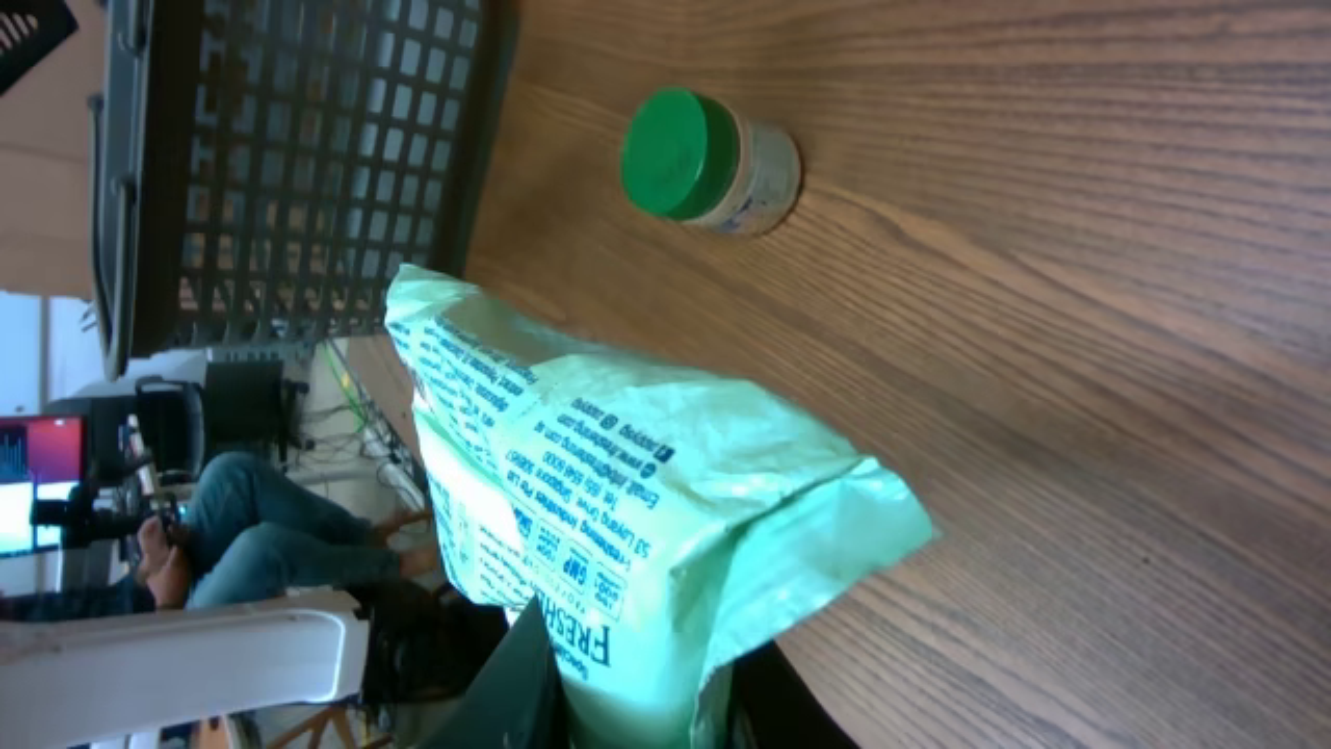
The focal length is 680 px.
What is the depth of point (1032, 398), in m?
0.301
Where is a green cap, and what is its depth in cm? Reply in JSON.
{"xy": [681, 144], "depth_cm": 34.6}
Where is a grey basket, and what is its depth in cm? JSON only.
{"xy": [298, 115], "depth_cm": 51.2}
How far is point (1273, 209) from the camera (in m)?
0.243
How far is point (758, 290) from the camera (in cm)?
41.2
